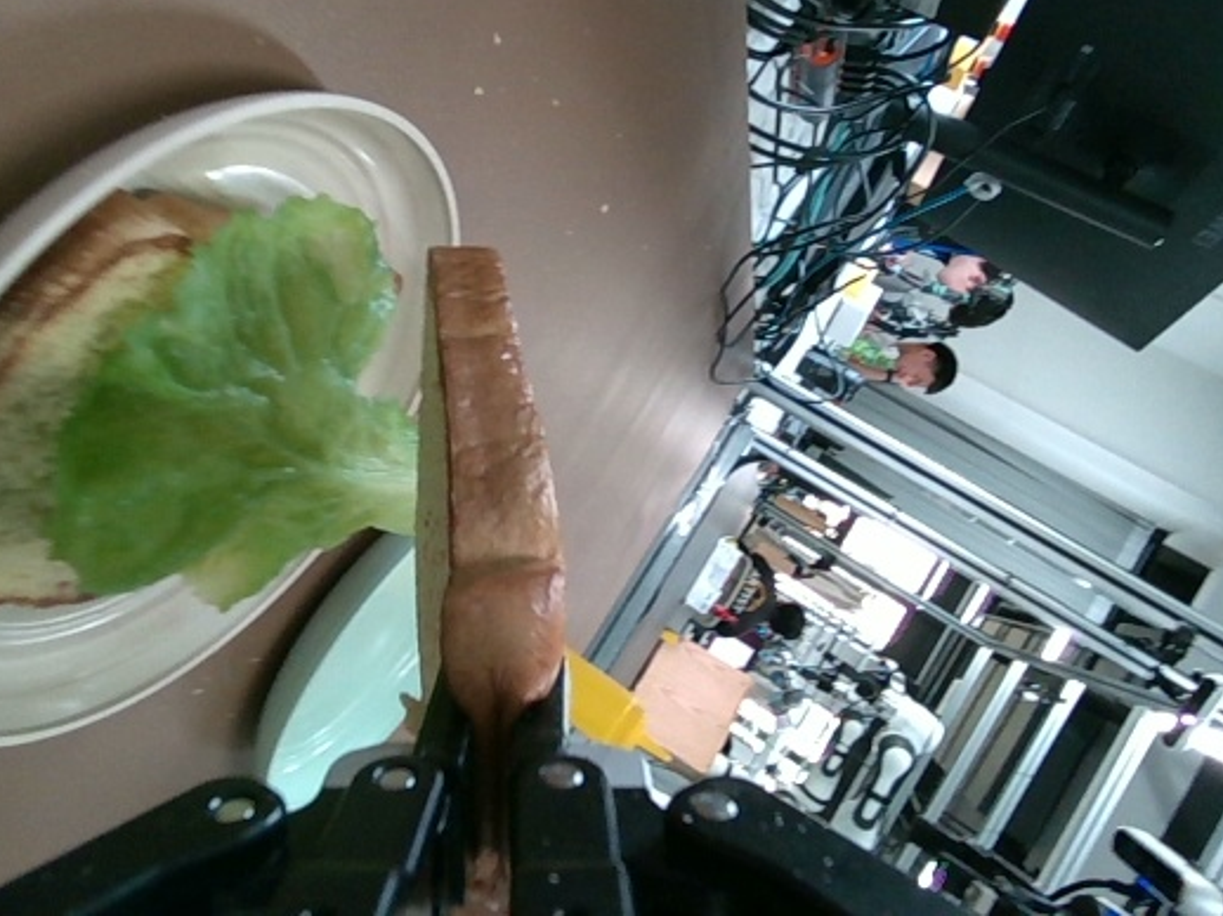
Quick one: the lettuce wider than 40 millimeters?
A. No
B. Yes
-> B
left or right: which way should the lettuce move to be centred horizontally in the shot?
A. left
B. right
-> B
